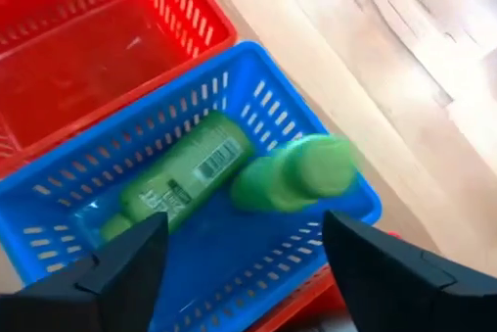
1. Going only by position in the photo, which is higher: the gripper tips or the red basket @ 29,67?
The red basket @ 29,67 is higher in the photo.
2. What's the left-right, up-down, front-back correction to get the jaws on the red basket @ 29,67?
Travel 0.140 m to the left, 0.049 m up and 0.126 m forward.
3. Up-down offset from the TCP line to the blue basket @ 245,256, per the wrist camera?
0.060 m down relative to the gripper axis.
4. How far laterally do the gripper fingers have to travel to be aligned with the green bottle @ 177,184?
0.036 m to the left.
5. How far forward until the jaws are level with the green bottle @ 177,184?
Something like 0.066 m.
